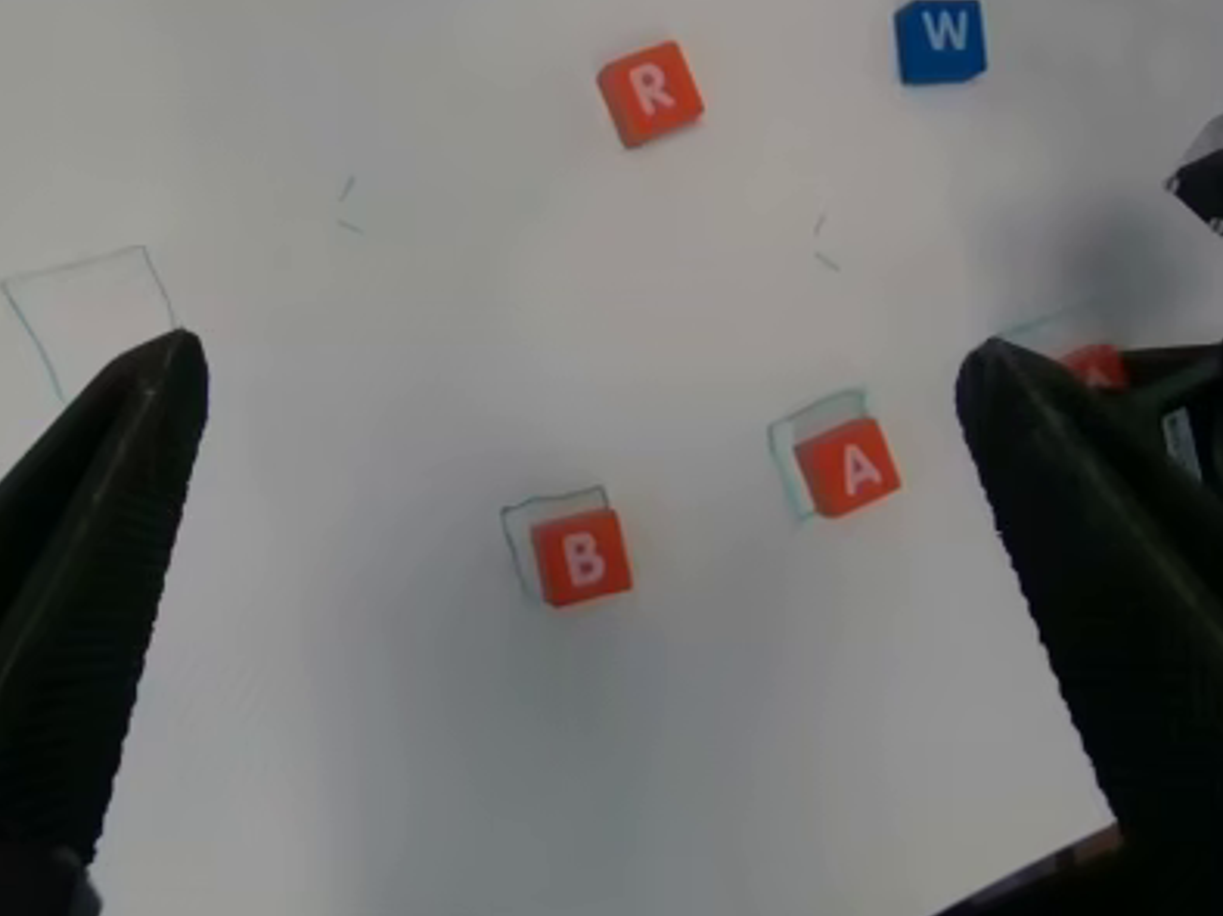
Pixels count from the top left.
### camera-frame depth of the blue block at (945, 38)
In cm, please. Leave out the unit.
39.5

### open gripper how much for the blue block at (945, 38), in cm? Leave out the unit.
3.6

